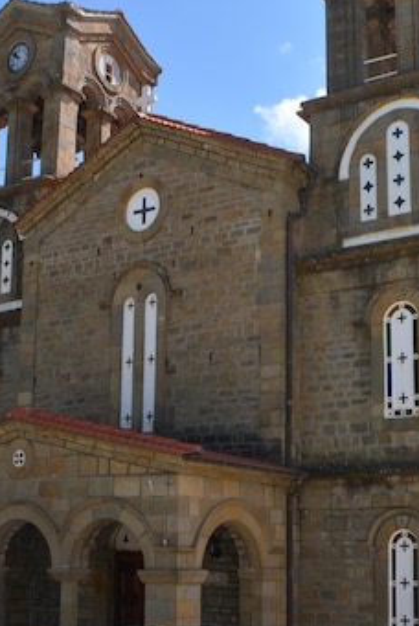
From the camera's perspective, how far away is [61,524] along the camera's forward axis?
14.7 meters

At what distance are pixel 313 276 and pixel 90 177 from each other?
5.08 meters

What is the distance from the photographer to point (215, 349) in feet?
55.4

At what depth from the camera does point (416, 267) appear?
15.5 meters

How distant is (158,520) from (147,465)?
753 millimetres

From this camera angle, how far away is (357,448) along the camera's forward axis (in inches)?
612

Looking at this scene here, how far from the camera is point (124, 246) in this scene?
1863cm

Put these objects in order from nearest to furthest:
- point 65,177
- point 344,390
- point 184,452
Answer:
point 184,452 → point 344,390 → point 65,177

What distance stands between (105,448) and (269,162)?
551cm

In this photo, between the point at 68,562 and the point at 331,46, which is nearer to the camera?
the point at 68,562

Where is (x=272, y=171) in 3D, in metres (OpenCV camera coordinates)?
(1.03, -2.29, 16.79)

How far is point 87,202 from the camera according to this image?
19.3m

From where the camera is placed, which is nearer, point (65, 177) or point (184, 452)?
point (184, 452)

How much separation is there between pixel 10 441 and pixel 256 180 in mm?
5721

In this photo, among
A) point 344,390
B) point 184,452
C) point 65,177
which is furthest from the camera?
point 65,177

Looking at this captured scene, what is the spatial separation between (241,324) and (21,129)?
8.46 m

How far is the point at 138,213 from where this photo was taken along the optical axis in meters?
18.6

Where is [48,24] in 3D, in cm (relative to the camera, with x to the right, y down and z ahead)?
(-337, -607, 2217)

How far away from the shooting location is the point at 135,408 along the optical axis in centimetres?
1774

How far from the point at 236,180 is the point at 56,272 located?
4.29 m

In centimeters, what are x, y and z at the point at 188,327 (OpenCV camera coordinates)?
(-35, 25, 1735)

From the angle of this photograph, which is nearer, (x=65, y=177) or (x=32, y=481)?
(x=32, y=481)

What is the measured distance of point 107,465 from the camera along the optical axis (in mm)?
14345
